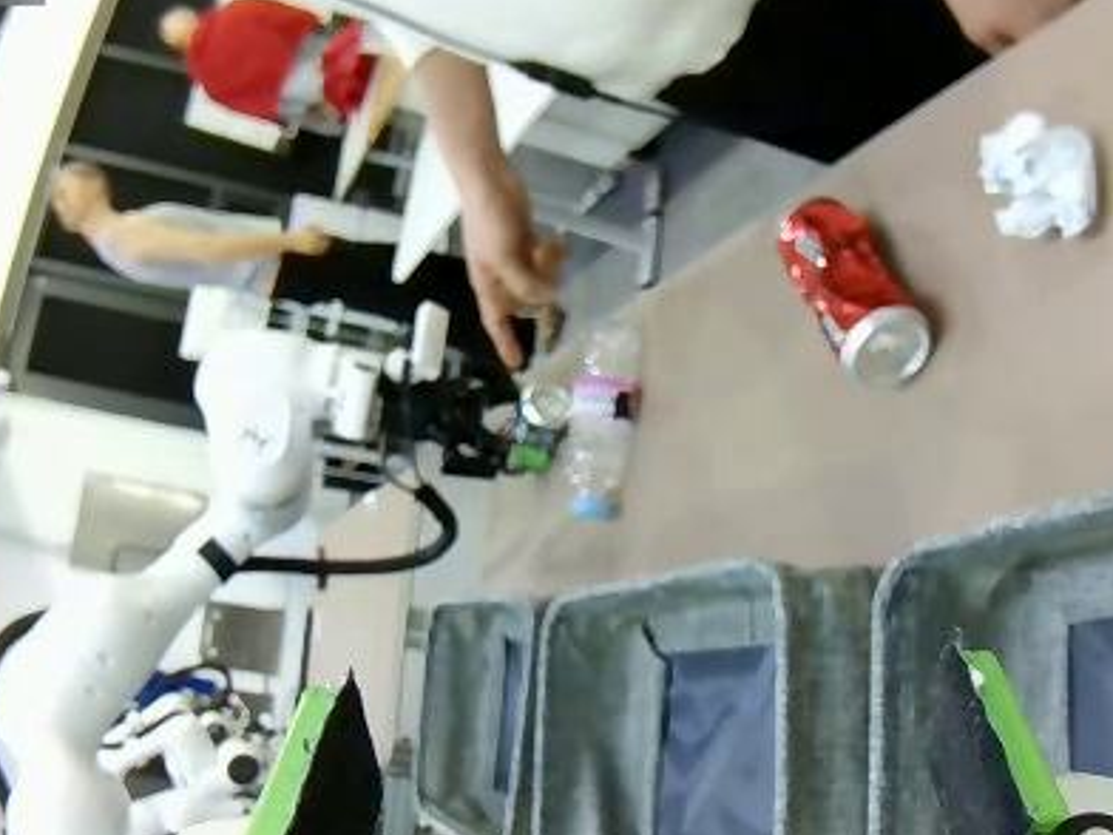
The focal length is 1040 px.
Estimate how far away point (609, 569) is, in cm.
87.6
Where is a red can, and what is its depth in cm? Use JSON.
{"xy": [875, 328], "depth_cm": 52.8}
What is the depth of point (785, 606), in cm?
49.1
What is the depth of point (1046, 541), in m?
0.377
